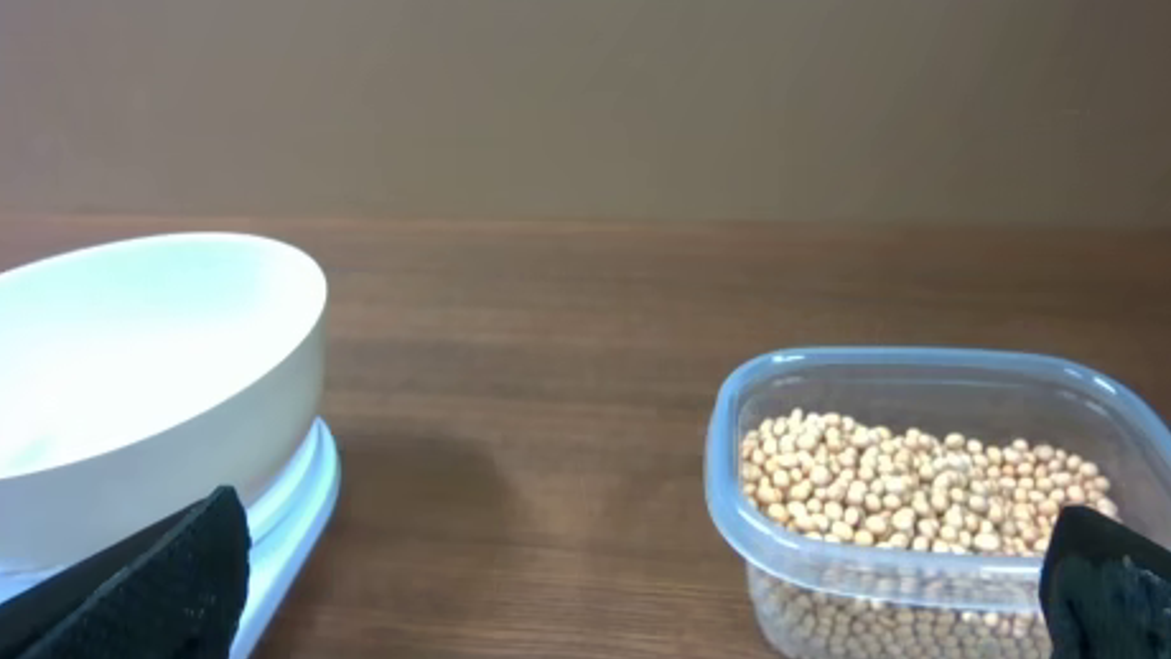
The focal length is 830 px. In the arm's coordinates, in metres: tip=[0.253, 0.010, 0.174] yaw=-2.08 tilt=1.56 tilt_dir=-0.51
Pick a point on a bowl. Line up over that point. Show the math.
Bowl: pixel (100, 385)
Spot straight below the gripper: below the image
Gap right in the image ≈ -0.247 m
Gap up in the image ≈ 0.230 m
Image right, in the arm's axes = (cos(yaw), sin(yaw)) = (cos(-2.08), sin(-2.08)) = (-0.487, -0.873)
Image up, in the arm's axes = (-sin(yaw), cos(yaw)) = (0.873, -0.487)
Move = gap right × image right + gap up × image up = -0.247 × (-0.487, -0.873) + 0.230 × (0.873, -0.487) = (0.321, 0.104) m
Goal = tip + move = (0.253, 0.010) + (0.321, 0.104) = (0.574, 0.114) m
Distance to move = √(0.321² + 0.104²) = 0.337 m
Lined up to begin with (within 0.02 m)? 0.337 ≥ 0.02, so no
